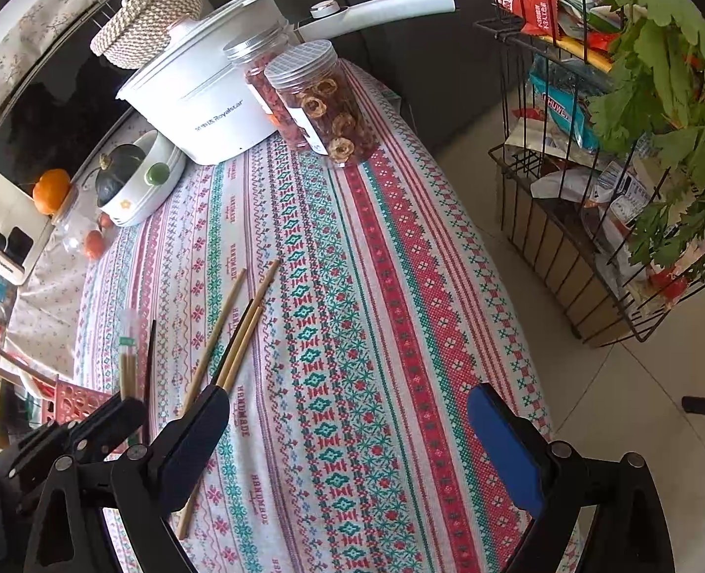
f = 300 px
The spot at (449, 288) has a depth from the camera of 7.6 inches.
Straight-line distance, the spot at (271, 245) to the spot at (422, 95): 17.0 inches.
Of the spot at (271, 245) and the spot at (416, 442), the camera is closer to the spot at (416, 442).
